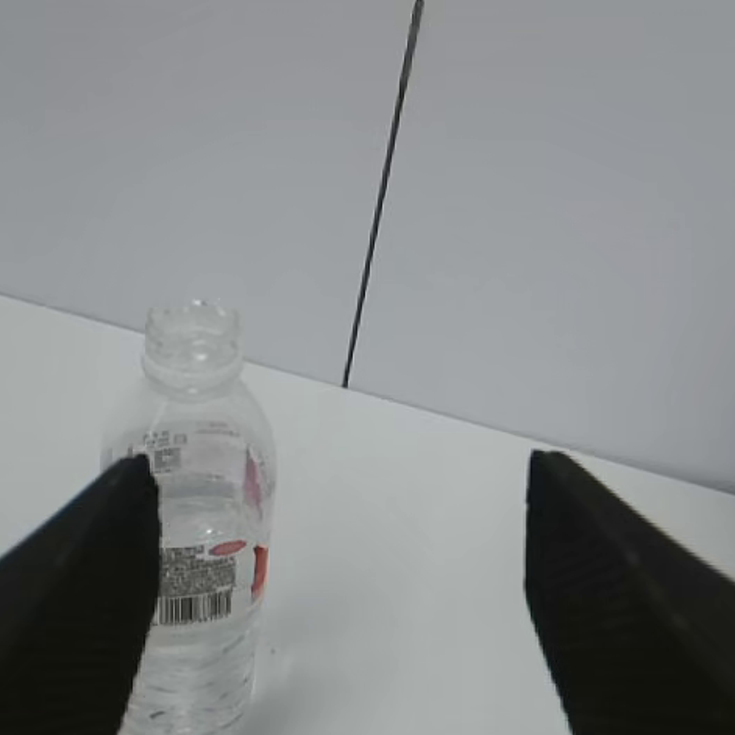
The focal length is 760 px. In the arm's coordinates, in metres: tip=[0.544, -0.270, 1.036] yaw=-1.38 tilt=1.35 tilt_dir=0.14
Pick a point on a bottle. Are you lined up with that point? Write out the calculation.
Bottle: pixel (200, 428)
Going straight down, the gripper lands: below the picture
Error right in the picture ≈ -0.024 m
Error up in the picture ≈ 0.102 m
Picture right, in the arm's axes = (cos(yaw), sin(yaw)) = (cos(-1.38), sin(-1.38)) = (0.190, -0.982)
Picture up, in the arm's axes = (-sin(yaw), cos(yaw)) = (0.982, 0.190)
Move = error right * picture right + error up * picture up = -0.024 * (0.190, -0.982) + 0.102 * (0.982, 0.190) = (0.096, 0.043) m
New position = tip + move = (0.544, -0.270) + (0.096, 0.043) = (0.640, -0.227) m
Length of the move = sqrt(0.096^2 + 0.043^2) = 0.105 m
Lined up (within 0.02 m)? 0.105 >= 0.02, so no
